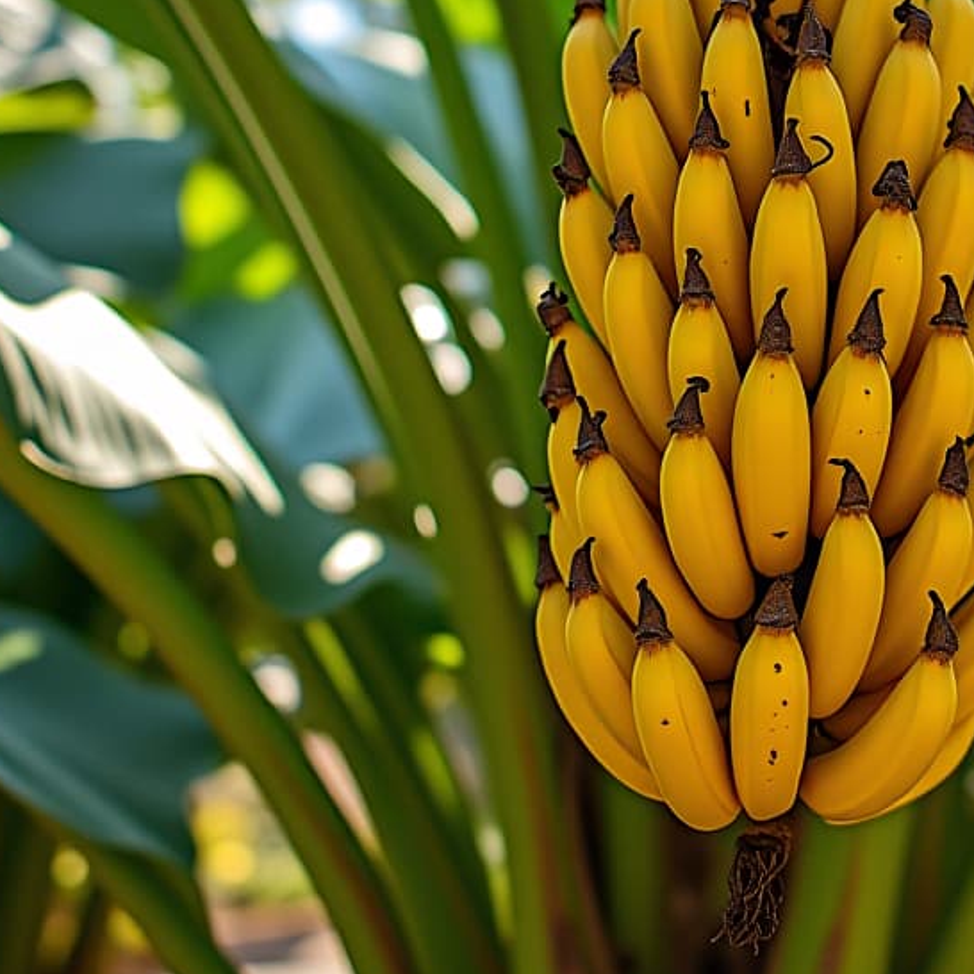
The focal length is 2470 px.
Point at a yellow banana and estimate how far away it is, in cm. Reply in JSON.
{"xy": [641, 553], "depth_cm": 130.7}
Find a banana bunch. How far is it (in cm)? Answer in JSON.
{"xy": [785, 352], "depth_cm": 127.1}
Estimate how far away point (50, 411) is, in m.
1.582
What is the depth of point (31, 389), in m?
1.583
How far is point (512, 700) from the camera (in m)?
1.799
